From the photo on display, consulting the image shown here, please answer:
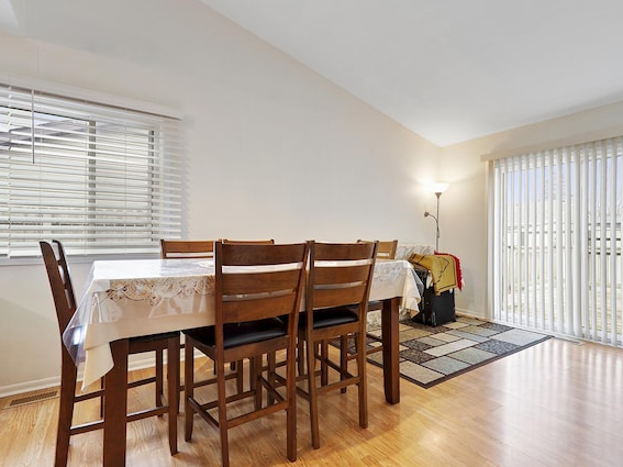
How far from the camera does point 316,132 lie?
359 centimetres

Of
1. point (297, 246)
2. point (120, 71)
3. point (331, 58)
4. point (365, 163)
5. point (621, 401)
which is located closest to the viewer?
point (297, 246)

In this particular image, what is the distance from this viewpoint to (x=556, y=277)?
3.52m

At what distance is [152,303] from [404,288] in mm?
1389

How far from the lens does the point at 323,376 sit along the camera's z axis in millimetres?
2217

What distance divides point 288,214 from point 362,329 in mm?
1729

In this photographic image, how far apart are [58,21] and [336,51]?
2139 mm

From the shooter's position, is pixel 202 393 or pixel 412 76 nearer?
pixel 202 393

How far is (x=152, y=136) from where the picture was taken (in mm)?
2685

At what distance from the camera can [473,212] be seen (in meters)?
4.26

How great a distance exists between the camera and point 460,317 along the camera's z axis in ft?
14.0

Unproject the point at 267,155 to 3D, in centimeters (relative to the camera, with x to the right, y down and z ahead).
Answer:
(-42, -74, 324)

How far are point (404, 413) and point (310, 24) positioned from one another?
9.86 feet

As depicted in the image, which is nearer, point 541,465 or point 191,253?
point 541,465

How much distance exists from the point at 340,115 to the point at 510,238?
7.85 feet

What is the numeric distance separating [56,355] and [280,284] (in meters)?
1.94

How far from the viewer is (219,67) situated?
298cm

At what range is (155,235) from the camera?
2.72 meters

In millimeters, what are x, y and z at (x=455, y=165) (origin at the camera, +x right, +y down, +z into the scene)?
(1901, -900, 4521)

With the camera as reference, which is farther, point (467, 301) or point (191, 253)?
point (467, 301)

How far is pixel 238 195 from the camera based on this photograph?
3.07 metres

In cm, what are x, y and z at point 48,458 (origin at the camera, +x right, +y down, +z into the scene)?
(-120, 103, 156)

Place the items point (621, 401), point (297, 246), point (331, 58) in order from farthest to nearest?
point (331, 58) → point (621, 401) → point (297, 246)
